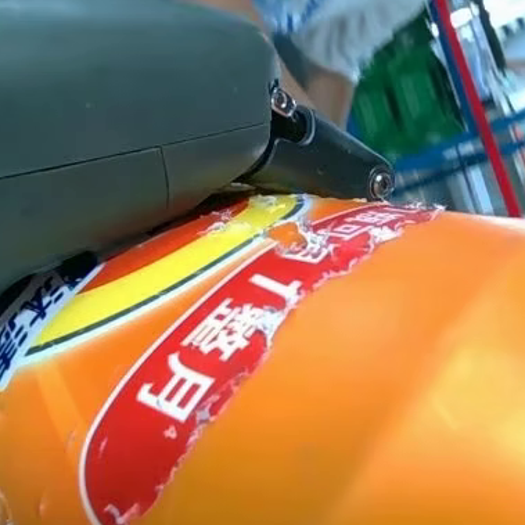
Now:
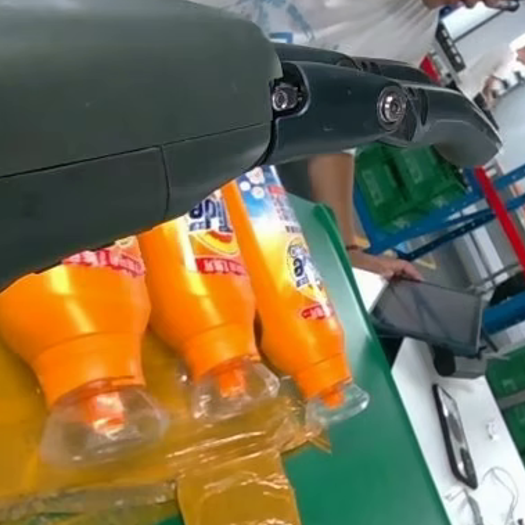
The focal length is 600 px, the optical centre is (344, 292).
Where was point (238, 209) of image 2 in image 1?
hidden
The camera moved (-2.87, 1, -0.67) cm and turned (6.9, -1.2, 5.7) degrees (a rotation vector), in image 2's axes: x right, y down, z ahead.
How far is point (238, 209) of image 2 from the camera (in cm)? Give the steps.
In image 1: hidden, so can't triangulate
Depth by eye ≈ 49.9 cm
